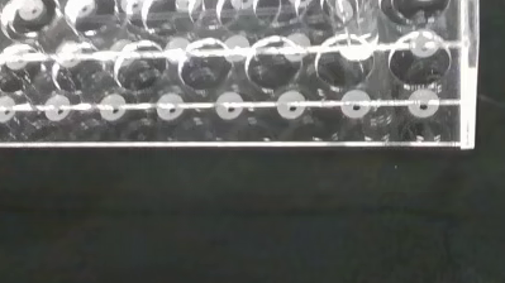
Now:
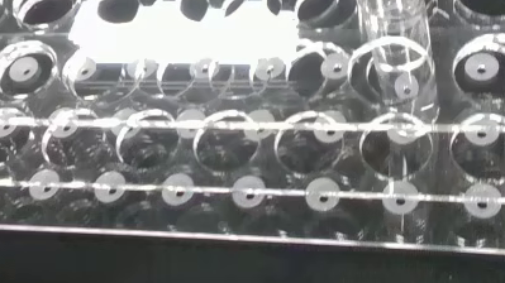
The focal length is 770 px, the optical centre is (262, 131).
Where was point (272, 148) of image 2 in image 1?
[244, 69]
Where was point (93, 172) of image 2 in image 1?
[97, 95]
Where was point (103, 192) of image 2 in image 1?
[107, 112]
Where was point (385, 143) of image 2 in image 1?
[337, 60]
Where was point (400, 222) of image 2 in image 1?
[358, 125]
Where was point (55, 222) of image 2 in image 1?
[69, 139]
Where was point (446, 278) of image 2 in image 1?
[393, 168]
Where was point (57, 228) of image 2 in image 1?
[72, 144]
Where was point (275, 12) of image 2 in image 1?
out of view
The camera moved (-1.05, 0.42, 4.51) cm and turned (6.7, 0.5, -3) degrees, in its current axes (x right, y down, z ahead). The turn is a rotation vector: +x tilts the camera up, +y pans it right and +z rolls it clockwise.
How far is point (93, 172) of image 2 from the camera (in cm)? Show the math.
Same point in image 1: (97, 95)
Lens distortion: small
With the camera's turn undone = (97, 95) rotated by (-6.7, -0.5, 3) degrees = (90, 176)
Shift in y = 176 − 172 = 4 px, too small to triangulate
Estimated depth ≈ 23.4 cm
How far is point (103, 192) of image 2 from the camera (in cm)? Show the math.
Same point in image 1: (107, 112)
Lens distortion: small
With the camera's turn undone = (107, 112) rotated by (-6.7, -0.5, 3) degrees = (98, 194)
Shift in x = 98 − 103 = -5 px, too small to triangulate
Estimated depth ≈ 25.6 cm
